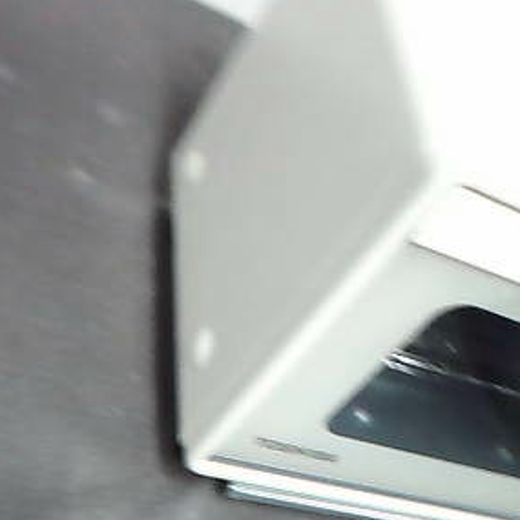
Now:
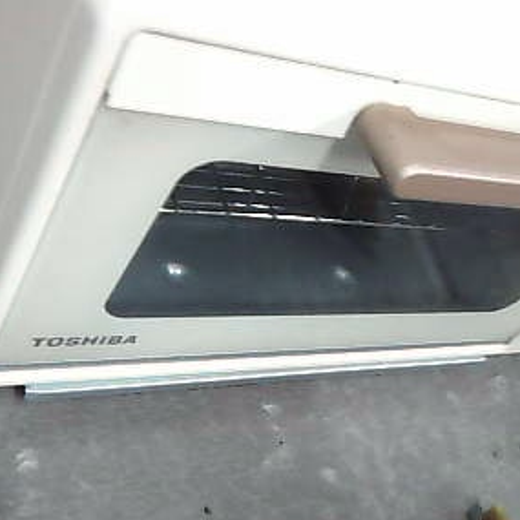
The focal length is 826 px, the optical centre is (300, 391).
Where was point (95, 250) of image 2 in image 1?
[343, 365]
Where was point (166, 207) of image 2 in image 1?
[403, 342]
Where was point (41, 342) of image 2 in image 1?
[263, 442]
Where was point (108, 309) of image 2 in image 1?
[329, 424]
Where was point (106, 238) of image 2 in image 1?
[357, 355]
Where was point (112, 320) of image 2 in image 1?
[327, 435]
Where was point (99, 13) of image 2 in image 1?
[430, 170]
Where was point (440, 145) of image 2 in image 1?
out of view
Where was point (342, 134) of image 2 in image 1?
out of view
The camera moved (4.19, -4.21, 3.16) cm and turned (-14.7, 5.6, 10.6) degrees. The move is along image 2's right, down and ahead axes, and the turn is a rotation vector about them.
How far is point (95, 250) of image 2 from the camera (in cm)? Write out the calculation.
Match in image 1: (343, 365)
Lens distortion: small
Without the rotation = (343, 365) rotated by (14.7, -5.6, -10.6) degrees = (236, 147)
Disparity in x = 236 - 95 = 141 px
Pixels from centre = 236 - 300 = -64 px
Depth = (focal length * move right - pixels from centre * move ahead) / disparity = (826 * 4.19 - (-64) * 3.16) / 141 = (3460.94 - (-202.24)) / 141 = 3663.18 / 141 = 26.0 cm
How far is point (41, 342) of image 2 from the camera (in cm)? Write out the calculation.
Match in image 1: (263, 442)
Lens distortion: small
Without the rotation = (263, 442) rotated by (14.7, -5.6, -10.6) degrees = (171, 242)
Disparity in x = 171 - 41 = 130 px
Pixels from centre = 171 - 300 = -129 px
Depth = (focal length * move right - pixels from centre * move ahead) / disparity = (826 * 4.19 - (-129) * 3.16) / 130 = (3460.94 - (-407.64)) / 130 = 3868.58 / 130 = 29.8 cm
